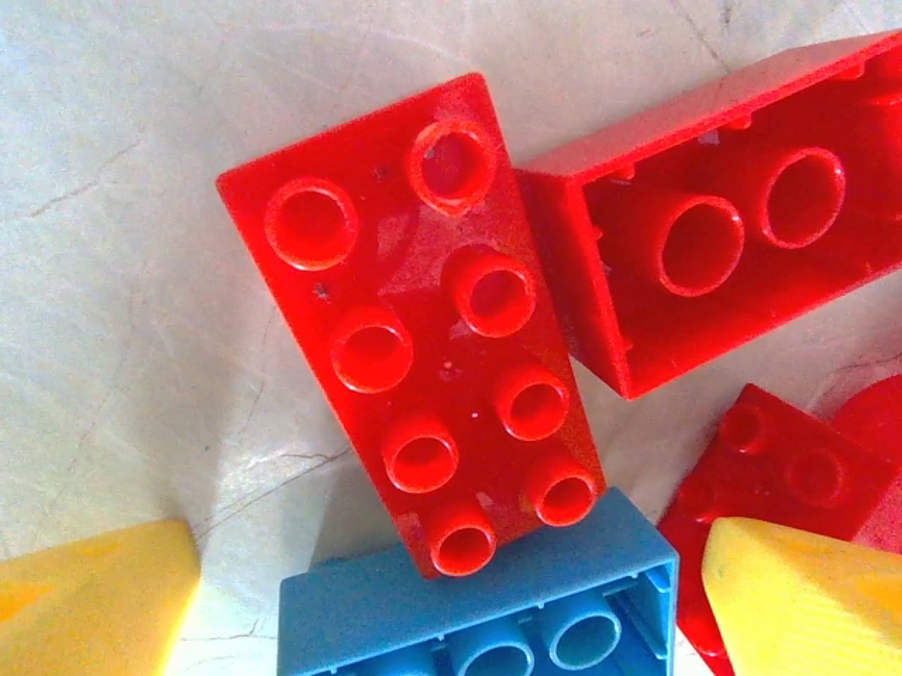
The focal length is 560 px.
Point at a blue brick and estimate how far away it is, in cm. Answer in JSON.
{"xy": [479, 606], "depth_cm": 8.4}
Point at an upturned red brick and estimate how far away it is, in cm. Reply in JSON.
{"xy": [733, 241], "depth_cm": 7.2}
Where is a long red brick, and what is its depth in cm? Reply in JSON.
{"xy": [423, 338], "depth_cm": 6.7}
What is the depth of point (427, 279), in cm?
6.4
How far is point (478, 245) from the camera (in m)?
0.065
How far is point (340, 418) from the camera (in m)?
0.070
